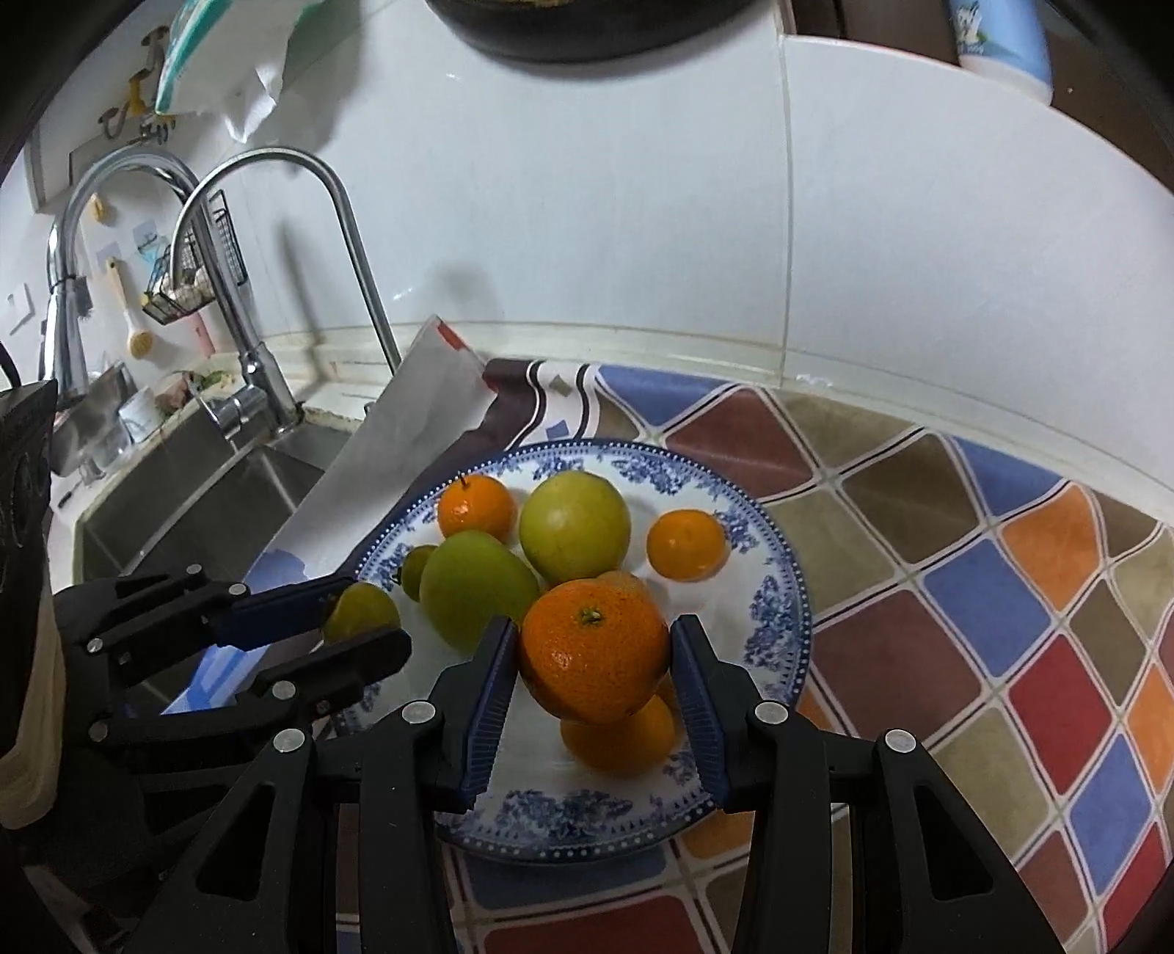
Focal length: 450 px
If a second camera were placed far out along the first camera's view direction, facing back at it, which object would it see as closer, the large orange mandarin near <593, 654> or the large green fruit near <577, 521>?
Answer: The large green fruit
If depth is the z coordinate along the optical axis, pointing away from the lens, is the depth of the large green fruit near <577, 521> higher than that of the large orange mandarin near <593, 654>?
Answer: Yes
